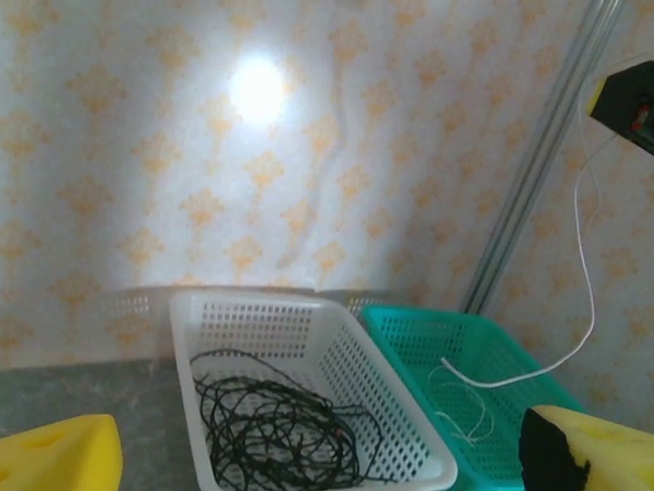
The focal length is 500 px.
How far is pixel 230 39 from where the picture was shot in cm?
57.4

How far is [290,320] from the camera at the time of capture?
2.429 ft

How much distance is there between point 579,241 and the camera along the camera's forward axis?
819mm

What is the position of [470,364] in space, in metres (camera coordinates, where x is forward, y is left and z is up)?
(0.864, -0.248, -0.206)

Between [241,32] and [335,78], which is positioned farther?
[335,78]

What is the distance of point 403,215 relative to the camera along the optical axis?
817 mm

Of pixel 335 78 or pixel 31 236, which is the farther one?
pixel 335 78

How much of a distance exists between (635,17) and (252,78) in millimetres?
598

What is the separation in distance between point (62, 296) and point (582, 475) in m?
0.655

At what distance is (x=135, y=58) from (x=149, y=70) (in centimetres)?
1.8

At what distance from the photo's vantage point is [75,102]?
527 millimetres

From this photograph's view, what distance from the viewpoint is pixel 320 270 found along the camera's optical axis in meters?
0.791

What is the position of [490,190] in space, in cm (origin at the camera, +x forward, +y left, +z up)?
(88.3, -28.8, 9.6)

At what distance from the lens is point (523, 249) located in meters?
0.908

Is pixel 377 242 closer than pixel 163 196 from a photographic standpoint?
No

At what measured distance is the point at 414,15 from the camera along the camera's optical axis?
0.666m

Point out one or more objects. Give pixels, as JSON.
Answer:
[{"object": "white cable", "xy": [580, 250]}]

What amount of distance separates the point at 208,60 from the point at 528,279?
65.5 cm
